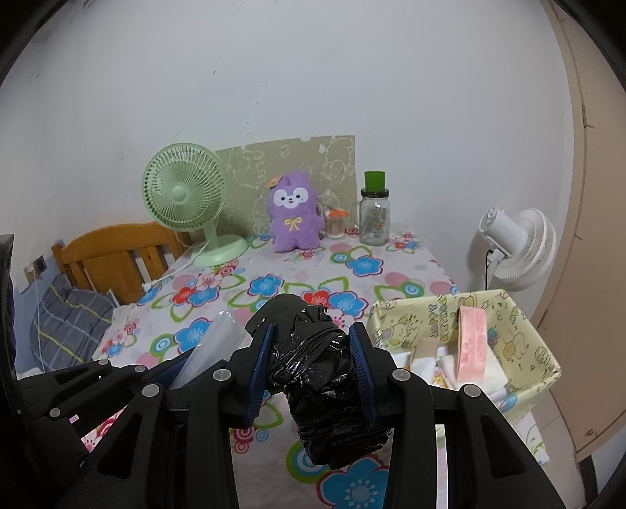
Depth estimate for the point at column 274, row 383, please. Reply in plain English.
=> About 4 in from the camera.
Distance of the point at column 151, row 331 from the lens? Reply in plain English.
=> Roughly 15 in.
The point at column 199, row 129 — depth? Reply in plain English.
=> Close to 23 in.
